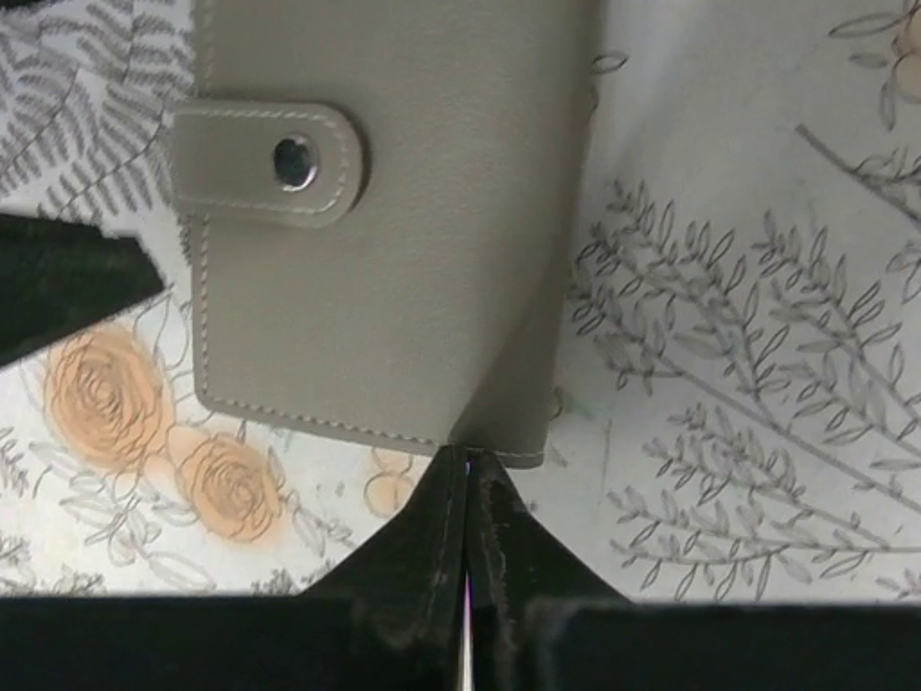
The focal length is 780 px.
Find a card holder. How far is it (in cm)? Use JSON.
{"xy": [378, 134], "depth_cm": 13.5}
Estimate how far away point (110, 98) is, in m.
0.176
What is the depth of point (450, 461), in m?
0.135
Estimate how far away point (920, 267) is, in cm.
13.3
